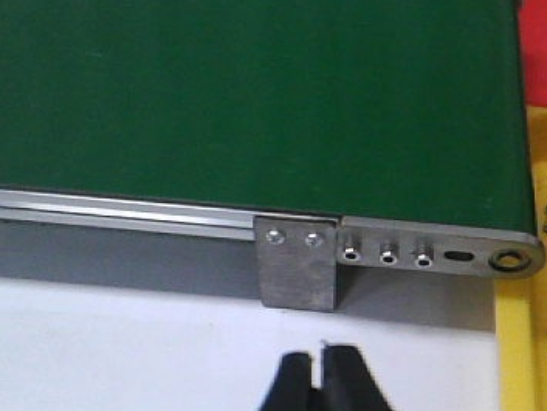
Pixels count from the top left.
Find the depth of pixel (278, 386). Answer in a sentence.
From the viewpoint of this photo, pixel (278, 386) is 9.9cm away.

depth from camera for pixel (92, 2)
Answer in a sentence.
In camera coordinates, pixel (92, 2) has a depth of 37.4cm.

What's the z-distance of pixel (478, 62) from the camera? Answer in a sentence.
The camera is separated from pixel (478, 62) by 34.3cm.

